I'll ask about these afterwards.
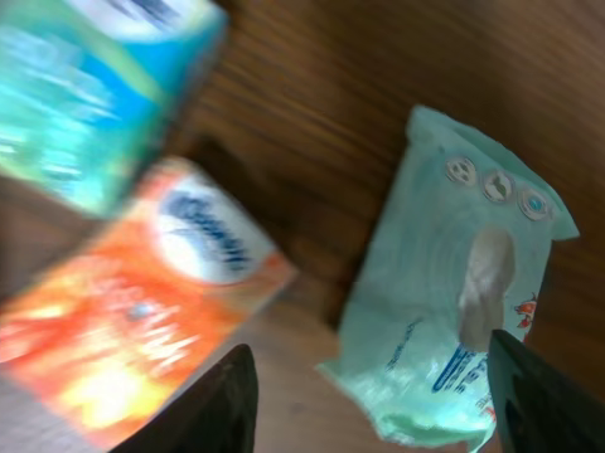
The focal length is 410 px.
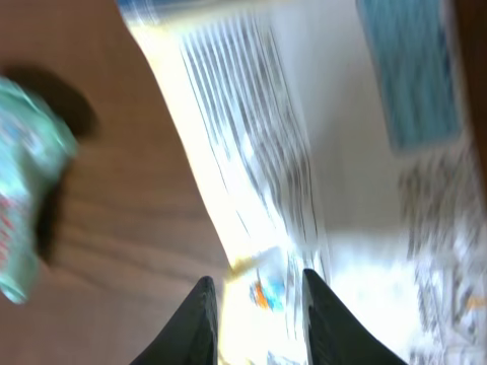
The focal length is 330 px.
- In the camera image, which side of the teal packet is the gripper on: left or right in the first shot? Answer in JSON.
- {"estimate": "left"}
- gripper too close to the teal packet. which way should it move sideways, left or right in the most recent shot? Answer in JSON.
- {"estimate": "right"}
